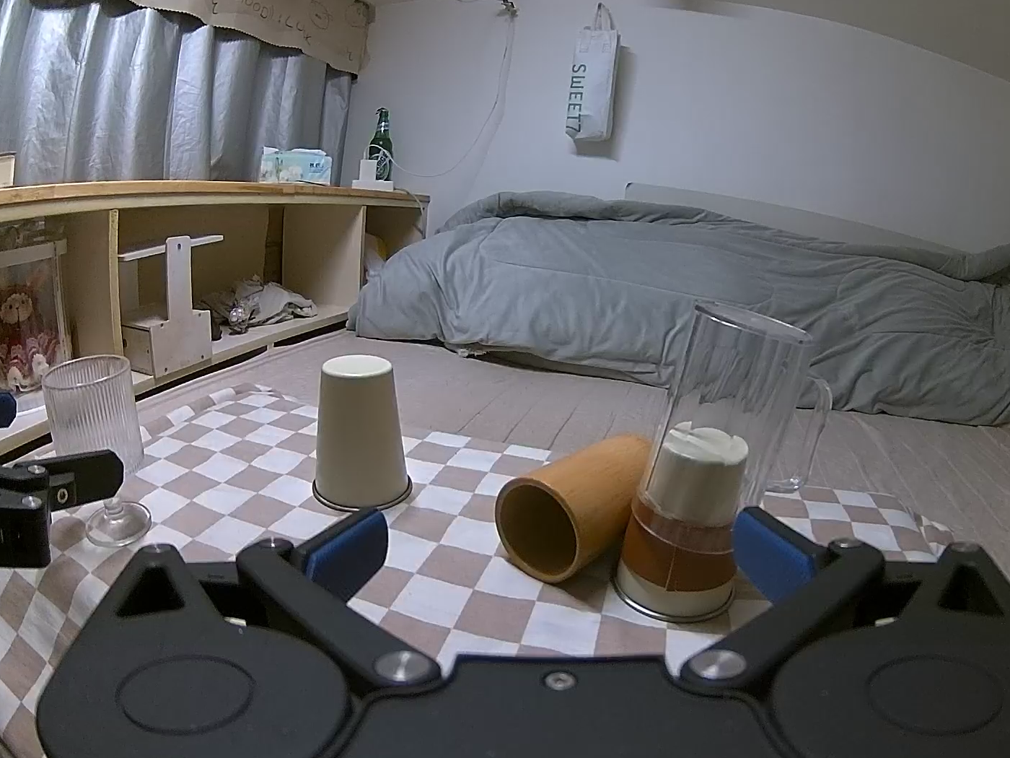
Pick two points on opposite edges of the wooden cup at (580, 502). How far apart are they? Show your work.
Actual size ≈ 6.7 cm
Opposite edges: (561, 458), (603, 555)
Size in pixels = √((603 - 561)² + (555 - 458)²) = 106 px
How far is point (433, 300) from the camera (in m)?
1.090
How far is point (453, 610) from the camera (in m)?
0.293
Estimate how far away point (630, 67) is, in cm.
127.9
